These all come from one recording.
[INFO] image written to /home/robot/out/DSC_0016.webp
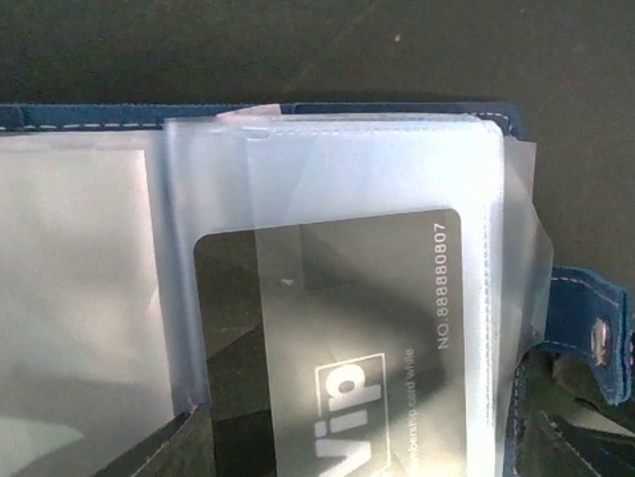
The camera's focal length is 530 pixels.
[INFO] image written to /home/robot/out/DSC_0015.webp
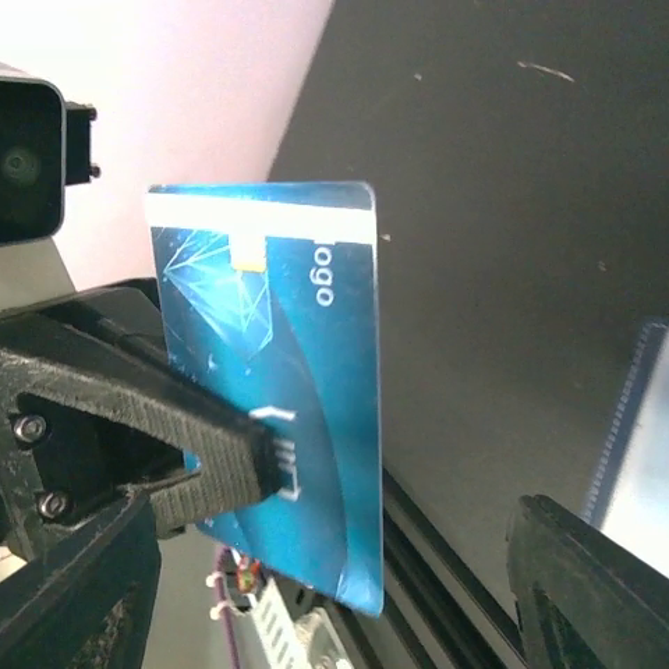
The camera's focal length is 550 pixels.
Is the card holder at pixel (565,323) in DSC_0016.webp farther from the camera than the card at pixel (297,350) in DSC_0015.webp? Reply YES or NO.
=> YES
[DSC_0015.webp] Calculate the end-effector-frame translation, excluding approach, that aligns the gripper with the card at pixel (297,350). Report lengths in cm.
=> 0.7 cm to the left; 2.6 cm up
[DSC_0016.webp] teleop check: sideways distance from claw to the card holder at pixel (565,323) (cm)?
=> 4.8 cm to the right
